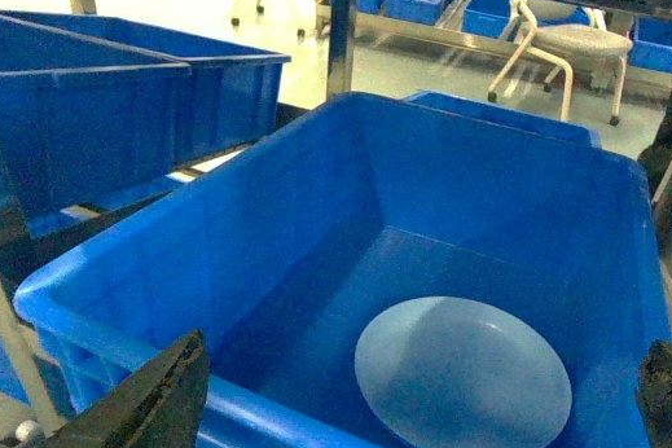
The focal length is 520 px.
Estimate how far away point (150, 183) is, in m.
0.773
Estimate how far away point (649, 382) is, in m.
0.098
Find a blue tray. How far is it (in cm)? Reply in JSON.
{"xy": [291, 359], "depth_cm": 46.2}
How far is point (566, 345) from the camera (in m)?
0.520
